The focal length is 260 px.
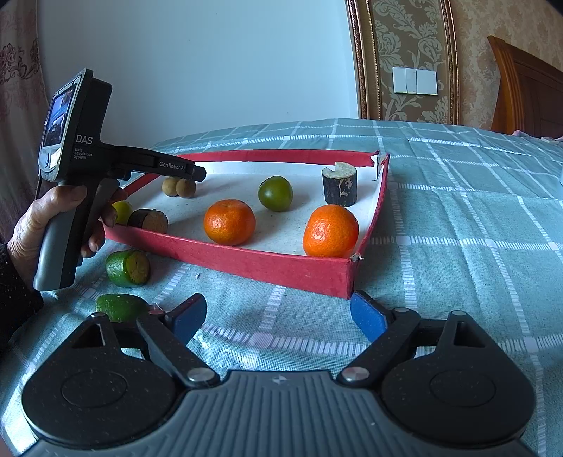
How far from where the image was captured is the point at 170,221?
0.284m

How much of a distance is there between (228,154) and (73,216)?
0.807 feet

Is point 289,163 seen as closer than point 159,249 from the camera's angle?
No

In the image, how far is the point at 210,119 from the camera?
858mm

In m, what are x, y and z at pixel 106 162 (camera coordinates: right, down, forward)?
(-0.129, -0.054, 0.162)

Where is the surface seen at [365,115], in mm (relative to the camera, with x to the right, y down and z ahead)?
(279, -385, 762)

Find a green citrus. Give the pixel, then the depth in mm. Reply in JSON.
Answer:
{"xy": [275, 193], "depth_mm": 252}

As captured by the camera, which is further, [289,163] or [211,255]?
[289,163]

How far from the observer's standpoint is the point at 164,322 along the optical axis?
9.1 cm

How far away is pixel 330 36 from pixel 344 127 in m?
0.457

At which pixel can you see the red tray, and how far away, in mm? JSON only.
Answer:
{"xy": [282, 267], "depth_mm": 166}

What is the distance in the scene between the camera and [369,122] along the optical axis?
549 mm

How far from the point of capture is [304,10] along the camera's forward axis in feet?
2.065

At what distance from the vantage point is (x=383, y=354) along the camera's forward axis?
63 mm

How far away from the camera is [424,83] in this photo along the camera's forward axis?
0.686 m

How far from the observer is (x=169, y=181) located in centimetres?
32.3

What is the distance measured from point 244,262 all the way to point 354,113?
80.8 centimetres

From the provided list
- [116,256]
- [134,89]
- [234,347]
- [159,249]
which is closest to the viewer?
[234,347]

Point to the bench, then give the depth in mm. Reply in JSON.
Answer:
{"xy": [457, 218], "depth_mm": 215}

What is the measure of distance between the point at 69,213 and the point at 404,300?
249mm
